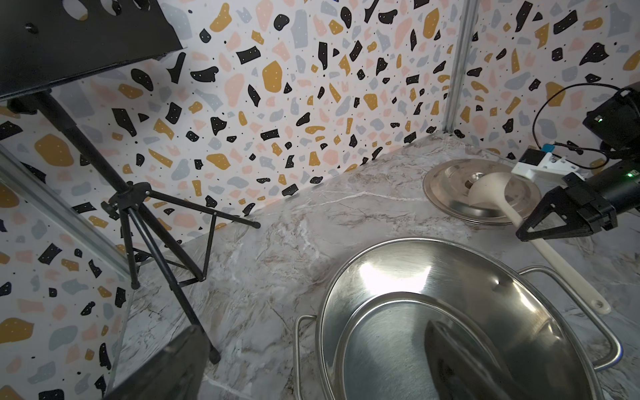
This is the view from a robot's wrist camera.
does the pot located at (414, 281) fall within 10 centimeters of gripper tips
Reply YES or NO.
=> NO
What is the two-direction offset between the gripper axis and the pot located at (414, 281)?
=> right 17.4 centimeters, then down 19.9 centimeters
